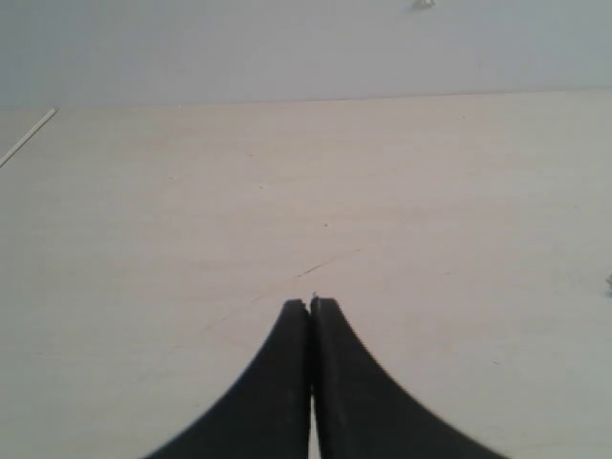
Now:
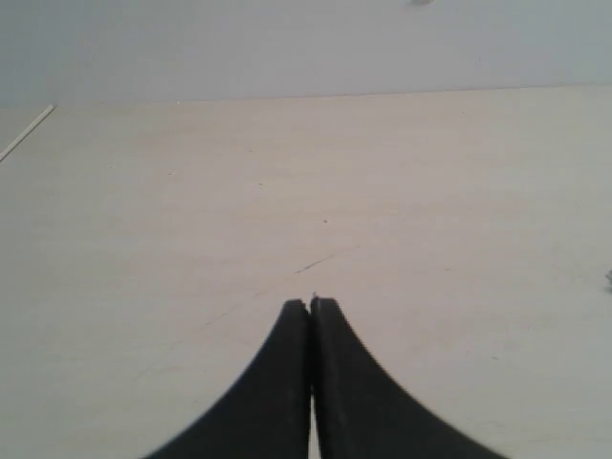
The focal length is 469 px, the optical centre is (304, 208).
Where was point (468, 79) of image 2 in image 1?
[467, 84]
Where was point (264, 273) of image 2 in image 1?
[264, 276]
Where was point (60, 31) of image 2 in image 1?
[62, 35]
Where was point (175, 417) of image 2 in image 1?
[174, 420]
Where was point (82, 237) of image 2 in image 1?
[82, 240]
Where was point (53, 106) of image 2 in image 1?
[54, 110]
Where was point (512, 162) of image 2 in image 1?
[511, 166]
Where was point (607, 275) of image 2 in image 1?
[608, 280]
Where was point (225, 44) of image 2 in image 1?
[226, 49]
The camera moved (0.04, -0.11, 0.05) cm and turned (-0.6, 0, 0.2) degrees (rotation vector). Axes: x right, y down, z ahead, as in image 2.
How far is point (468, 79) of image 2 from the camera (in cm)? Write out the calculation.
In image 1: (467, 84)
Lens distortion: small
Without the rotation = (467, 84) rotated by (0.6, 0, -0.2) degrees = (467, 78)
Shift in x = 467 − 468 = -1 px, too small to triangulate
Depth by eye ≈ 66.0 cm
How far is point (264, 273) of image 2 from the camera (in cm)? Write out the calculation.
In image 1: (264, 276)
Lens distortion: small
Without the rotation = (264, 276) rotated by (0.6, 0, -0.2) degrees = (264, 271)
Shift in y = 271 − 273 = -2 px, too small to triangulate
Depth by eye ≈ 38.0 cm
